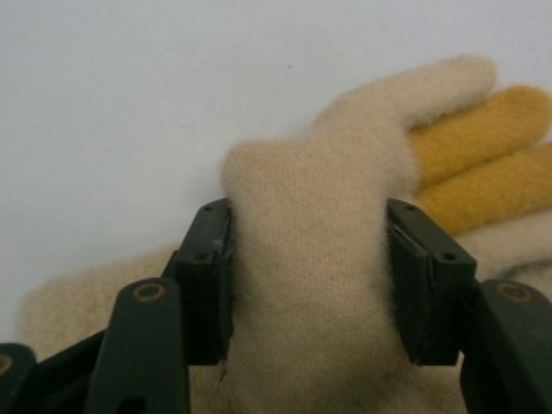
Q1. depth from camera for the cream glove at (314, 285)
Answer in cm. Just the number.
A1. 8.2

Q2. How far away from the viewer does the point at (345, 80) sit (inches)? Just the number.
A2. 5.9

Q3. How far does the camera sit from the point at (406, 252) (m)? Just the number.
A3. 0.079

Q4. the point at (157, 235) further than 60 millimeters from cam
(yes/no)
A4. Yes

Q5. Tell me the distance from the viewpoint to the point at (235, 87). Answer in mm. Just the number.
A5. 147

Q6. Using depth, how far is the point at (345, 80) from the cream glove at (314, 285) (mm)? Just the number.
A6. 97

